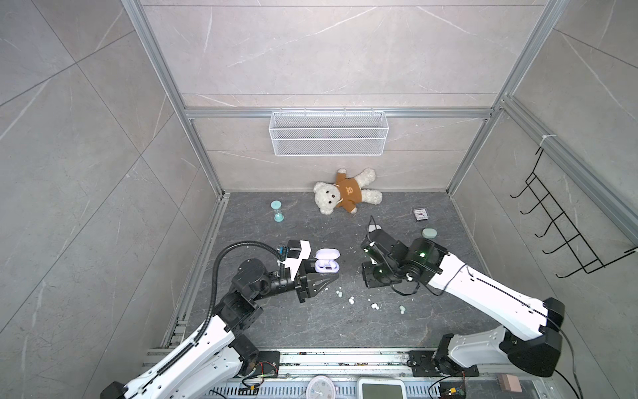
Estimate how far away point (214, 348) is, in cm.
48.3
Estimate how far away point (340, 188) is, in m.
1.127
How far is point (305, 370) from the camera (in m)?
0.743
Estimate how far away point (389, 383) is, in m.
0.682
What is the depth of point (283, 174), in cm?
119.5
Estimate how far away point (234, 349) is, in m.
0.648
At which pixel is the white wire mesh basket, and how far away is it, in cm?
(290, 137), 102.1 cm
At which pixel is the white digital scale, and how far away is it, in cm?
(378, 388), 67.6 cm
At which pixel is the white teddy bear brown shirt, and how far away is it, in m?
(346, 193), 1.128 m
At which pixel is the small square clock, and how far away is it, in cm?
(420, 214), 111.5 cm
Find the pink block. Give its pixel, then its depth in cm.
(510, 383), 69.9 cm
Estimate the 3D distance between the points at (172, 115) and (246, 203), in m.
0.467
